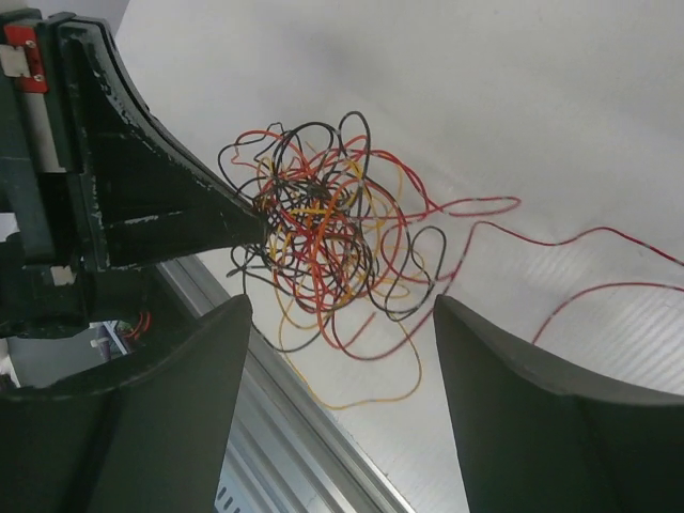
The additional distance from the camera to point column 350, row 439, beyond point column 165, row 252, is 4.9 inches.
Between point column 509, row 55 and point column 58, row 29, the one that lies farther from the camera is point column 509, row 55.
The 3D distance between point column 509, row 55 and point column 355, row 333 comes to 8.6 inches.
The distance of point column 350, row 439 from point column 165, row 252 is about 8.2 inches.
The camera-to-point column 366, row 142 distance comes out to 12.6 inches.
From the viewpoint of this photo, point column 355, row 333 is 12.6 inches away.
